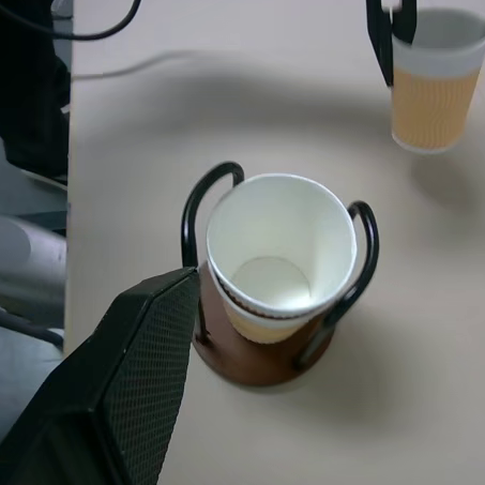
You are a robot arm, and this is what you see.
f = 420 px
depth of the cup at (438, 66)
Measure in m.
0.283 m
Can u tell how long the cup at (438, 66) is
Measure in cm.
10.8 cm
